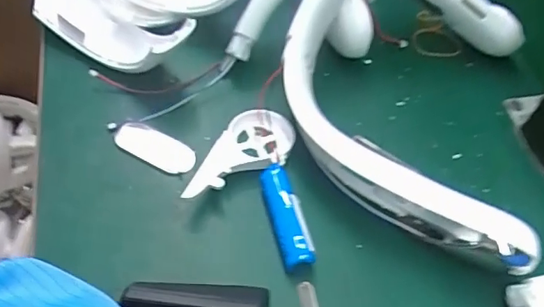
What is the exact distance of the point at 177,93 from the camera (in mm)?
412

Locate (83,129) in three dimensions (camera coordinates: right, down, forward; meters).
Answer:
(-0.138, -0.017, 0.380)

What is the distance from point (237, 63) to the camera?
1.379 feet

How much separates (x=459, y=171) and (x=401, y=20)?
0.189m

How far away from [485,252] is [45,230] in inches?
10.64

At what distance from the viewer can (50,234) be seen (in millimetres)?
328

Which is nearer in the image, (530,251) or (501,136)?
(530,251)

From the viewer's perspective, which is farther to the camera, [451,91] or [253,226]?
[451,91]

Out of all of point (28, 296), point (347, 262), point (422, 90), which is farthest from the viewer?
point (422, 90)

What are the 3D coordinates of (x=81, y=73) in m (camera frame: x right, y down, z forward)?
(-0.149, -0.062, 0.408)

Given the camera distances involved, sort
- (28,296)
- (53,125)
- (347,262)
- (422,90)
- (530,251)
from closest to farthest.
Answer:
(28,296) → (530,251) → (347,262) → (53,125) → (422,90)

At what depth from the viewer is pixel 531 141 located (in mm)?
389

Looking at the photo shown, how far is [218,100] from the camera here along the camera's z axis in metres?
0.412

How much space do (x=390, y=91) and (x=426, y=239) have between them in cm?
15.1

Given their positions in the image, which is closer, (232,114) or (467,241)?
(467,241)

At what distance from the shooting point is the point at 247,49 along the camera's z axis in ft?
1.347

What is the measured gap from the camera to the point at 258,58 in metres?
0.428

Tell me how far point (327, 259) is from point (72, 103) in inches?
8.88

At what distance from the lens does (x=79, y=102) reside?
1.304 feet

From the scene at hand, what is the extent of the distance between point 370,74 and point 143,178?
20.9cm

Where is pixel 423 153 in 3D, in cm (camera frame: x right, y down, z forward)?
(11.5, 0.0, 38.5)

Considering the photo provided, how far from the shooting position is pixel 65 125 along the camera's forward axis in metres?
0.384

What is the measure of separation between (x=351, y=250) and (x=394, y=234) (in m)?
0.029
